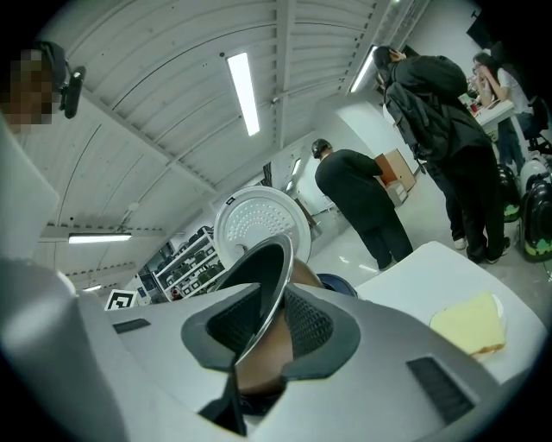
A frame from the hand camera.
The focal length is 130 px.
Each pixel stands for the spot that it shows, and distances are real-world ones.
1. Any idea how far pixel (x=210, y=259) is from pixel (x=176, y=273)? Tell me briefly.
About 1.12 m apart.
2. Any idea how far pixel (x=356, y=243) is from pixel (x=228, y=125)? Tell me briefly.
About 3.01 m apart.
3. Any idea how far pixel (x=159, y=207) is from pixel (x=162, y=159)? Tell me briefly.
About 1.45 m apart.
